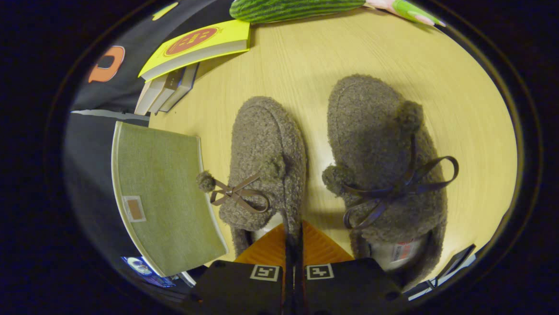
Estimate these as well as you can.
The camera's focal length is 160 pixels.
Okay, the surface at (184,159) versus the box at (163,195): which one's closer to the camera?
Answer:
box at (163,195)
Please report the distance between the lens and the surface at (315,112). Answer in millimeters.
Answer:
181
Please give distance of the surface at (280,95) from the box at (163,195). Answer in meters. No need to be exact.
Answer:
0.24
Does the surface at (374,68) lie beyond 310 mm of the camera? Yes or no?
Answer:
No
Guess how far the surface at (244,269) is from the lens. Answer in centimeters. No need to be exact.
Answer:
6
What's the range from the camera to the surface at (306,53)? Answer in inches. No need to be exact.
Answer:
7
